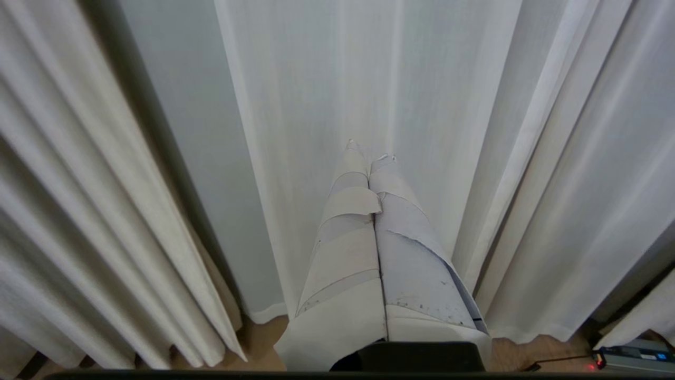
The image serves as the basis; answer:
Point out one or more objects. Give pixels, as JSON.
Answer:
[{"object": "grey box", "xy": [633, 355]}, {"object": "curtains", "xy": [316, 95]}, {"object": "dark cable", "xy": [562, 359]}]

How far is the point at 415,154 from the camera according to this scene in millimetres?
649

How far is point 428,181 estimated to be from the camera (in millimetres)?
688

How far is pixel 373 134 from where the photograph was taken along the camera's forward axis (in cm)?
62.8
